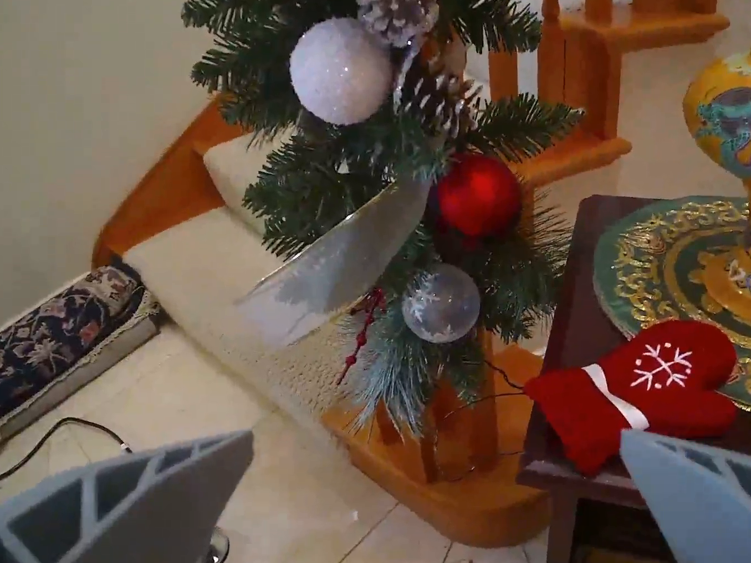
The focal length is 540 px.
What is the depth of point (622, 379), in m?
0.295
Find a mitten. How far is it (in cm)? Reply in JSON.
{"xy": [660, 380], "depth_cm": 29.1}
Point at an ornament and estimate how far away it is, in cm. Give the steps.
Location: (340, 67)
Opposite edges: (301, 36), (377, 109)
Span in pixels = √((377 − 301)² + (109 − 36)²) = 105 px
Actual span ≈ 6.6 cm
Depth = focal length × actual span / span in pixels = 540 × 6.6 / 105 = 33.9 cm
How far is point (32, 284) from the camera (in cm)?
147.6
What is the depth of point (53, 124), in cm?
136.9
